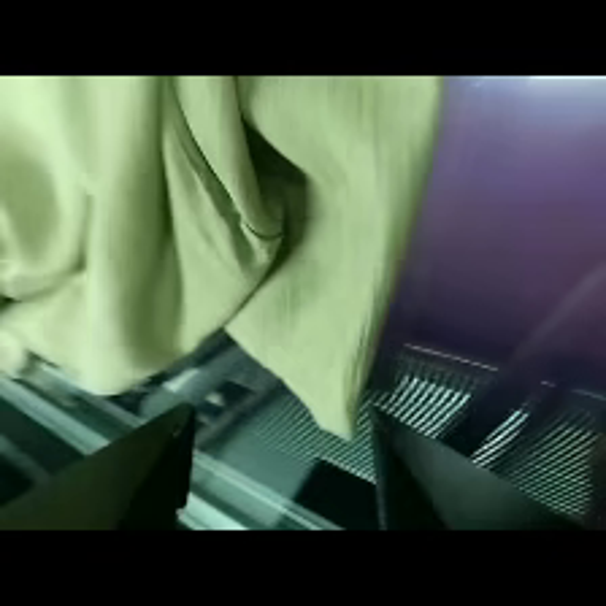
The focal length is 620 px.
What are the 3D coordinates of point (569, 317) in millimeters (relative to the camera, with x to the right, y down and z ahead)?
(84, -5, 171)

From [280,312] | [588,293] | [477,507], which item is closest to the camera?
[477,507]

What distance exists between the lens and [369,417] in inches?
9.93

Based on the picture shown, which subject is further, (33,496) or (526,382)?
(526,382)

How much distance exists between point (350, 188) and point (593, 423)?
101 mm

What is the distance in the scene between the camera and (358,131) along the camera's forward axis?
0.182 meters

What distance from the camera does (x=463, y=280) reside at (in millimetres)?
188

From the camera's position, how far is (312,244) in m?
0.219

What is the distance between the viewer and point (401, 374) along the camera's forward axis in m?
0.226

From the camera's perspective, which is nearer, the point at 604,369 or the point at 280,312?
the point at 604,369

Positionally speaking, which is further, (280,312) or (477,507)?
(280,312)

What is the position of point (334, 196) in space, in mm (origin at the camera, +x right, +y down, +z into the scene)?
(23, -45, 200)

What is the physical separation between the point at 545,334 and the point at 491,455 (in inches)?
2.21

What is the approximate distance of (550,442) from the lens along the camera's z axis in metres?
0.196

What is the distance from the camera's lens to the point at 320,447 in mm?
286

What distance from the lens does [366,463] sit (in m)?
0.270

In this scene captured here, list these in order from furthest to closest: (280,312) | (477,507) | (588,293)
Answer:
1. (280,312)
2. (588,293)
3. (477,507)

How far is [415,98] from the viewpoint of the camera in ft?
0.543

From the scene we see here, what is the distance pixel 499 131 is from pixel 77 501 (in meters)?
0.133

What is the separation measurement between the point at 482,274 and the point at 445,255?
0.50 inches

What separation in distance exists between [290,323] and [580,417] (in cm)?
10.7

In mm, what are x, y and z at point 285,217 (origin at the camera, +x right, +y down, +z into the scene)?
(8, -42, 220)

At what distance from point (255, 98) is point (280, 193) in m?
0.033
